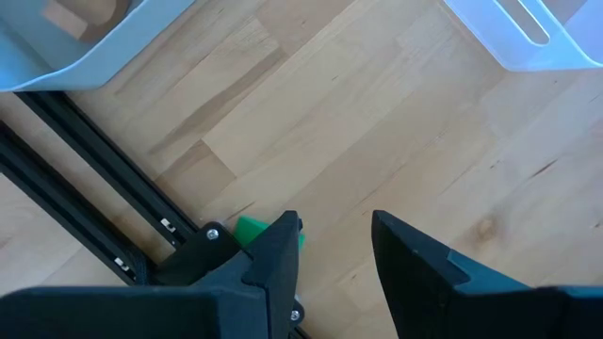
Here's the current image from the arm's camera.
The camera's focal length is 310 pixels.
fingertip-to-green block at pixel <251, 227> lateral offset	left by 59 mm
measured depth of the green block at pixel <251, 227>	279 mm
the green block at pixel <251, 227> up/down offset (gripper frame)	down by 87 mm
